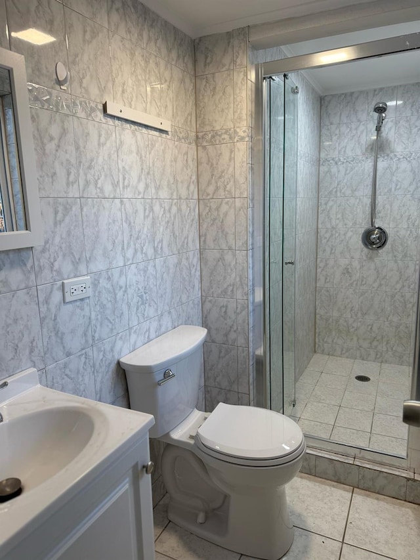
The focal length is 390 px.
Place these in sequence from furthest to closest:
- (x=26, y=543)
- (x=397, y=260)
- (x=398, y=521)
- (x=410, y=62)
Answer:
(x=397, y=260) → (x=410, y=62) → (x=398, y=521) → (x=26, y=543)

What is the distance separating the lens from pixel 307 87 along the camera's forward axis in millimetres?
2805

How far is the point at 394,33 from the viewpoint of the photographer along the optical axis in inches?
83.7

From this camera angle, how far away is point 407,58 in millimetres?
2514

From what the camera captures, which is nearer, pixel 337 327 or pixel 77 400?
pixel 77 400

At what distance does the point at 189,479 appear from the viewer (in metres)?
1.91

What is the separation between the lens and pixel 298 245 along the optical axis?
9.34 ft

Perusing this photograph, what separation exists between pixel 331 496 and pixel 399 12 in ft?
7.56

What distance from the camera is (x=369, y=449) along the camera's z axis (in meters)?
2.17

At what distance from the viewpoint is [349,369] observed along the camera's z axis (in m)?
3.23

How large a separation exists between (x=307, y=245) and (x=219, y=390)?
1.43 metres

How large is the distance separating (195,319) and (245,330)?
289 millimetres

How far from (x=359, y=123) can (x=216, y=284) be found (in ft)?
6.42

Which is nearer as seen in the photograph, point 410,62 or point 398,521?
point 398,521

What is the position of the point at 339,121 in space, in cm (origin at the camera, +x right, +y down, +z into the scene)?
(106, -129, 322)

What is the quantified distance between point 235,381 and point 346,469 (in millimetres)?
739

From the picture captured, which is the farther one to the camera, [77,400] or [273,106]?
[273,106]

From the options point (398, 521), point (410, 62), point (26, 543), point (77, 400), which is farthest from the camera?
point (410, 62)

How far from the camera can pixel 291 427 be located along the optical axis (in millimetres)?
1720

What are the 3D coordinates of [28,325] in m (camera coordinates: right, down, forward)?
(-0.59, 0.15, 1.27)

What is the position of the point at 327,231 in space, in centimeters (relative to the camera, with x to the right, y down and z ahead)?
(101, -42, 341)

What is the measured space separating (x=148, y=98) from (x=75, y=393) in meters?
1.30

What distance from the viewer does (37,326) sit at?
4.27 feet
